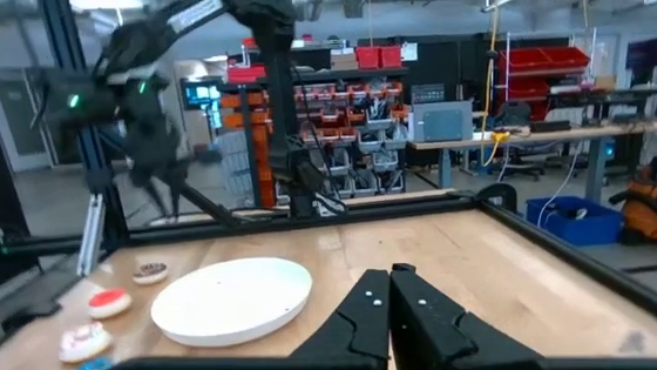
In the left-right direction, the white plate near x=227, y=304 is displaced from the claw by 16.6 centimeters left.
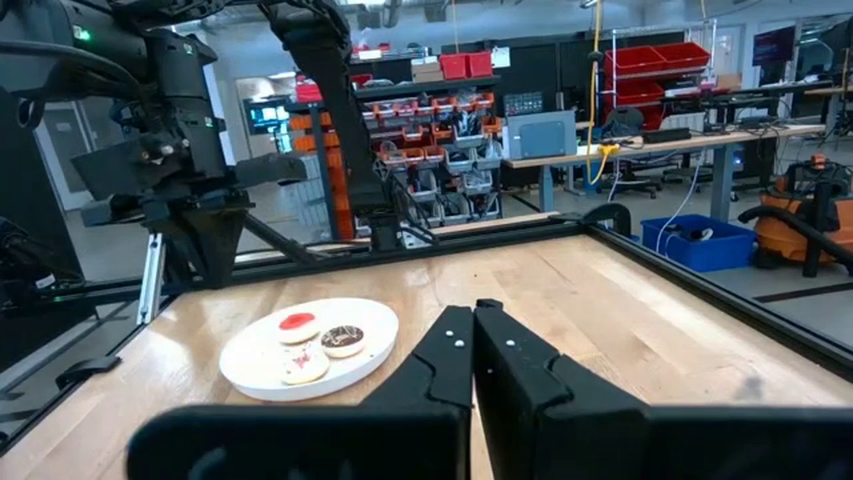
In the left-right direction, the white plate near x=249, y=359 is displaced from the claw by 20.1 centimeters left.
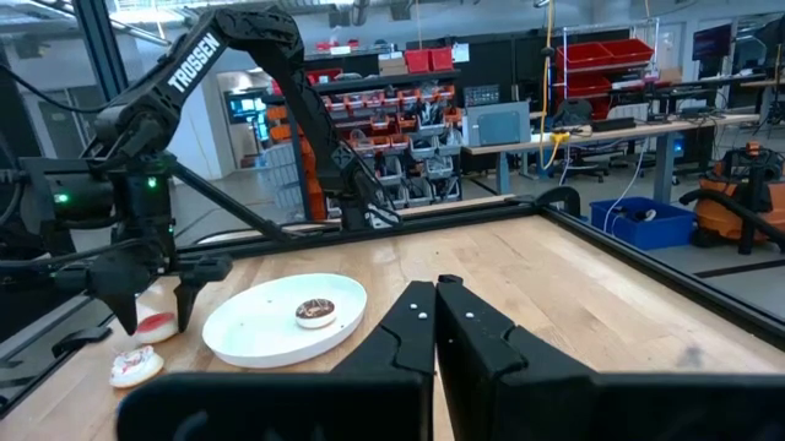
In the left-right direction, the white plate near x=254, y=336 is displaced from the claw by 17.4 centimeters left.
